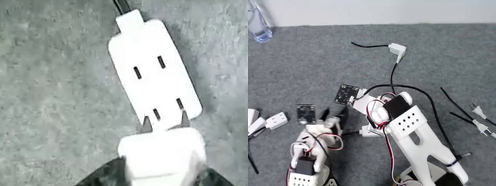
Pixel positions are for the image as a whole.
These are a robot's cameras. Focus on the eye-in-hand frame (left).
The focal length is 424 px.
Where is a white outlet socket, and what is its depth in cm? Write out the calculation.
Position in the image: (154, 76)
Edge pixels: (120, 83), (180, 56)
Size in the image = √((180 - 120)² + (83 - 56)²) = 66 px
Actual size ≈ 2.9 cm
Depth = focal length · actual size / size in the image = 424 · 2.9 / 66 = 18.6 cm
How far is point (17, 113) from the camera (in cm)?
20.8
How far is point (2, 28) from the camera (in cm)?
19.6
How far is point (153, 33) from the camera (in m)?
0.187
